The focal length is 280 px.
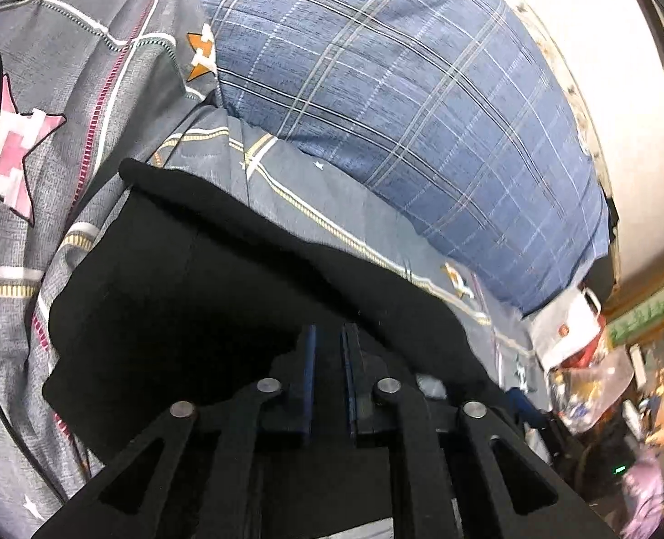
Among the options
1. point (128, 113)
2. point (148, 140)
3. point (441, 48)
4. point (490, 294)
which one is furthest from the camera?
point (490, 294)

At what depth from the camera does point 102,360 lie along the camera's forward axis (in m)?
0.09

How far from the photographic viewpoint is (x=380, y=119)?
0.35 meters

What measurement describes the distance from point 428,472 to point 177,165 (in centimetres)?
26.2

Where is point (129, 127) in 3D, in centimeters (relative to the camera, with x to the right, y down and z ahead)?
(-15.6, -11.0, 15.4)

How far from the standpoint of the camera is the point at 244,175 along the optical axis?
10.13 inches

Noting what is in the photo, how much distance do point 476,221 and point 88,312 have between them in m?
0.56

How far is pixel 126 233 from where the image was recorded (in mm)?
132

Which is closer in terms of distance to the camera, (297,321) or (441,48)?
(297,321)

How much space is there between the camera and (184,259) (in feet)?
0.46

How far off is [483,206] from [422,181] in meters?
0.14

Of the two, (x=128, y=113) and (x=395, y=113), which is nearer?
(x=128, y=113)

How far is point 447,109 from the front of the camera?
13.69 inches

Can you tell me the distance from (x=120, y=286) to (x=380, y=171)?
37.9 centimetres

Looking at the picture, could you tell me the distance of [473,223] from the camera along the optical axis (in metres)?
0.48

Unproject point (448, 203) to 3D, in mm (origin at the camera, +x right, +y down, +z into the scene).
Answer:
(204, -114, 451)

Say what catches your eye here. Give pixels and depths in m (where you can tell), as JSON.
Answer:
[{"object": "grey patterned bedsheet", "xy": [71, 96]}, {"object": "black pants", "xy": [203, 305], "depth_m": 0.136}]

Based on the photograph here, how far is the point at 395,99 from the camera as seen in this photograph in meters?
0.33
